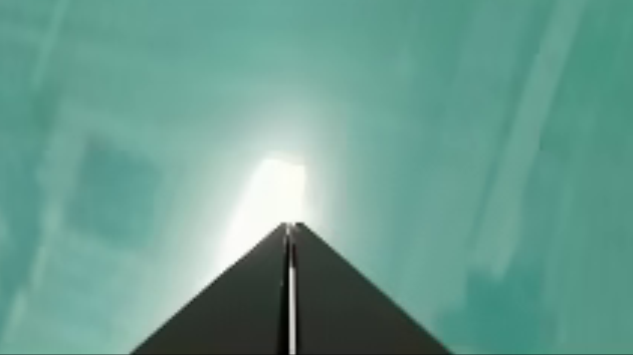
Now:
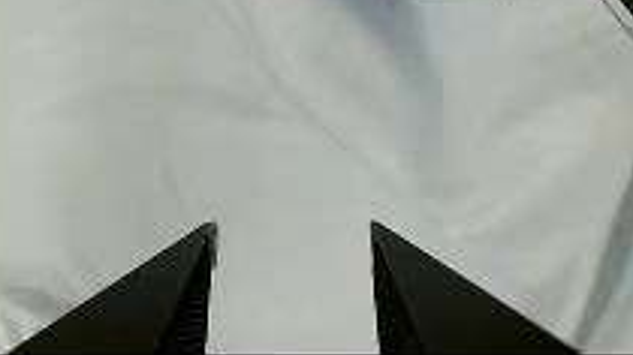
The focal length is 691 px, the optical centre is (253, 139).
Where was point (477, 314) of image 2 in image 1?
on the gripper
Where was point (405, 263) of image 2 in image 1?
on the gripper
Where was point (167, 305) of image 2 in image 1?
on the gripper
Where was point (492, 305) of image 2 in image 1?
on the gripper
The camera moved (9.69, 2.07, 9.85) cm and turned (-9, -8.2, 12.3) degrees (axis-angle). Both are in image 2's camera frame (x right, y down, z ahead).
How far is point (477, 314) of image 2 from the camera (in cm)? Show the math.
Same point in image 1: it moves with the camera, so can't triangulate
Depth ~ 12.0 cm
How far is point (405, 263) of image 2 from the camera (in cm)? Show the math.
Same point in image 1: it moves with the camera, so can't triangulate
Depth ~ 14.8 cm
